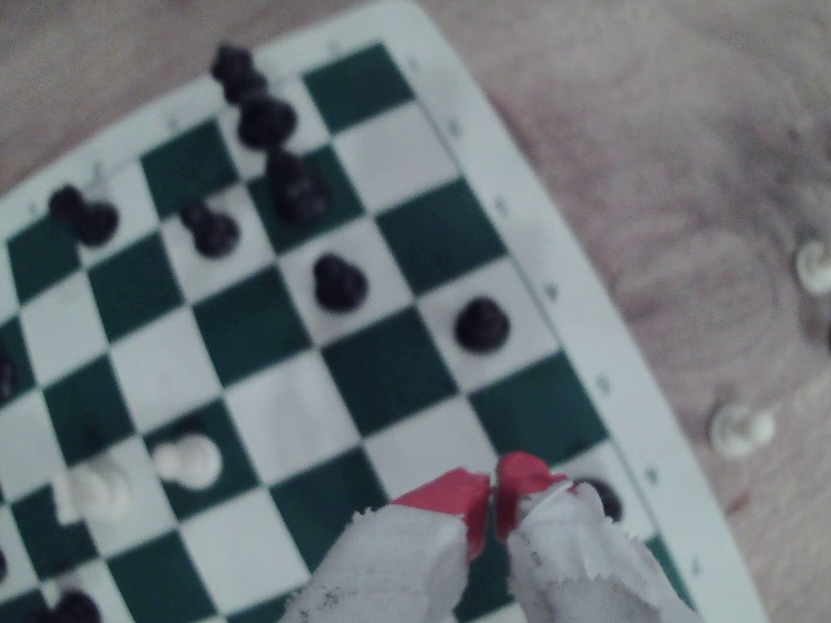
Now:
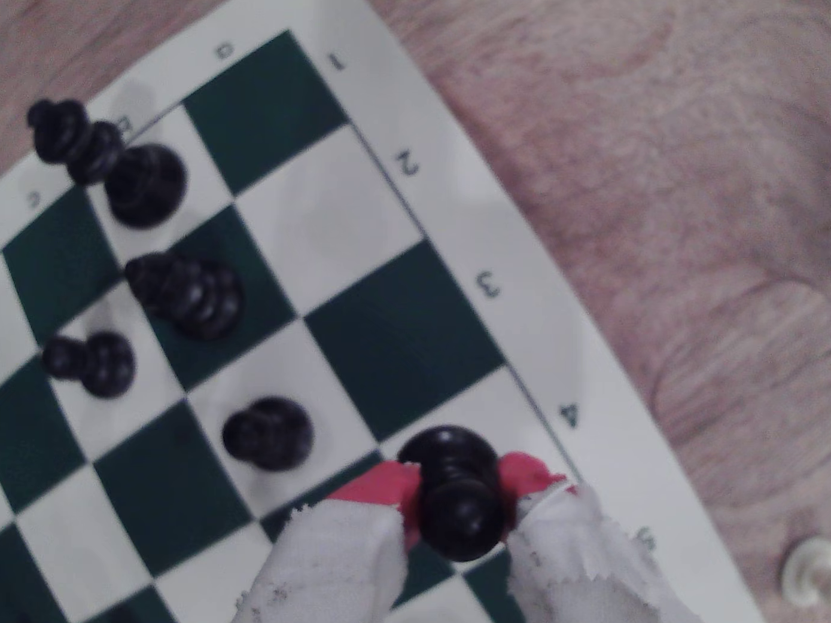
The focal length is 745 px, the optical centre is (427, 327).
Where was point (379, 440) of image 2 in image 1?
[416, 296]
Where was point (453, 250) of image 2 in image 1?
[480, 184]
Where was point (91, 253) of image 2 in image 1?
[215, 162]
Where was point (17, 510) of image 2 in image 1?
[112, 343]
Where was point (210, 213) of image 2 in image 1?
[312, 144]
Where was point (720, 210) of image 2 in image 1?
[666, 176]
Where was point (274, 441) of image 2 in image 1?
[350, 269]
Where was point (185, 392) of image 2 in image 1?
[277, 257]
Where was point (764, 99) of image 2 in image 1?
[705, 110]
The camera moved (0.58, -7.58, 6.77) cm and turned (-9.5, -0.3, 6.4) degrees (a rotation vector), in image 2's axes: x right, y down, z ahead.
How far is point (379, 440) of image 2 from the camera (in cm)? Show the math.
Same point in image 1: (416, 296)
Lens distortion: small
With the camera's turn undone = (416, 296) rotated by (9.5, 0.3, -6.4) degrees = (409, 172)
Shift in y = 172 - 440 = -268 px
Pixels from centre = 172 - 327 = -155 px
Depth = (focal length * move down - pixels from centre * move ahead) / shift = (745 * (-7.58) - (-155) * 6.77) / (-268) = (-5647.1 - (-1049.35)) / (-268) = -4597.75 / (-268) = 17.2 cm
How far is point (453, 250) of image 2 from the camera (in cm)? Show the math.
Same point in image 1: (480, 184)
Lens distortion: small
With the camera's turn undone = (480, 184) rotated by (9.5, 0.3, -6.4) degrees = (462, 45)
Shift in y = 45 - 250 = -205 px
Pixels from centre = 45 - 327 = -282 px
Depth = (focal length * move down - pixels from centre * move ahead) / shift = (745 * (-7.58) - (-282) * 6.77) / (-205) = (-5647.1 - (-1909.14)) / (-205) = -3737.96 / (-205) = 18.2 cm
